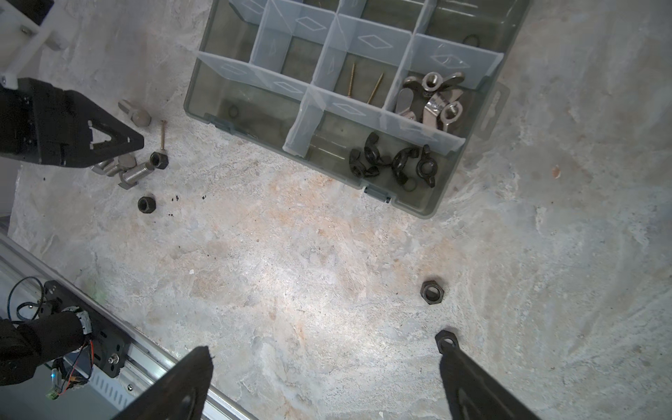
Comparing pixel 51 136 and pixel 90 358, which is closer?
pixel 51 136

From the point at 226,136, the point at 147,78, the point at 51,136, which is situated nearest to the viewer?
the point at 51,136

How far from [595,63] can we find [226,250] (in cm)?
43.1

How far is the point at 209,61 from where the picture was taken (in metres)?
0.26

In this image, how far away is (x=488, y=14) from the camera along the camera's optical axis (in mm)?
230

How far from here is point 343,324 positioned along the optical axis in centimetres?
28.7

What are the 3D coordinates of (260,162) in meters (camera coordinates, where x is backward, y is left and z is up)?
(-0.306, 0.083, 0.077)

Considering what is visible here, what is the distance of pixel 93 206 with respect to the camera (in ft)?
1.28

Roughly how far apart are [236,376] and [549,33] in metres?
0.51

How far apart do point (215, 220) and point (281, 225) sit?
0.327 ft

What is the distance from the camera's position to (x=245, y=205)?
0.32 metres

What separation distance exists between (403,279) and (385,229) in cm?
5.7

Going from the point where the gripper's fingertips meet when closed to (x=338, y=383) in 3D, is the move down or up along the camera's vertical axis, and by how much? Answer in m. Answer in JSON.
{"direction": "down", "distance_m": 0.131}

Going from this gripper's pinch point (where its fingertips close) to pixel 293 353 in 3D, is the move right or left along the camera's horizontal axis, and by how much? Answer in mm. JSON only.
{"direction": "left", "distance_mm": 39}

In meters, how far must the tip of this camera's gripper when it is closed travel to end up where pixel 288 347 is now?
0.24

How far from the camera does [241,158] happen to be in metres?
0.31

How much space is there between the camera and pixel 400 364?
27.1cm

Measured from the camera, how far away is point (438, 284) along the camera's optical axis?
25.1cm

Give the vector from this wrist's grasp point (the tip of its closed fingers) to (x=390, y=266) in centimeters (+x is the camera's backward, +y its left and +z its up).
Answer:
(-17.5, -7.6, 0.7)

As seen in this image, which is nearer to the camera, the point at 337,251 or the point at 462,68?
the point at 462,68

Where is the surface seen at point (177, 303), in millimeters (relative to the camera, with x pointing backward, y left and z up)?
(-353, 219, -107)

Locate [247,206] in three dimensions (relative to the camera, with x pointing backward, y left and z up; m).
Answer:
(-0.315, 0.103, 0.025)

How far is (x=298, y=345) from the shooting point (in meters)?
0.30

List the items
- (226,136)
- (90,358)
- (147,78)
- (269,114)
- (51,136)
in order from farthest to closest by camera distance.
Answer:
(90,358) → (147,78) → (226,136) → (269,114) → (51,136)

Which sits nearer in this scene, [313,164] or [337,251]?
[313,164]

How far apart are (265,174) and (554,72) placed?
314mm

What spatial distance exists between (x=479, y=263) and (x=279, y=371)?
0.890ft
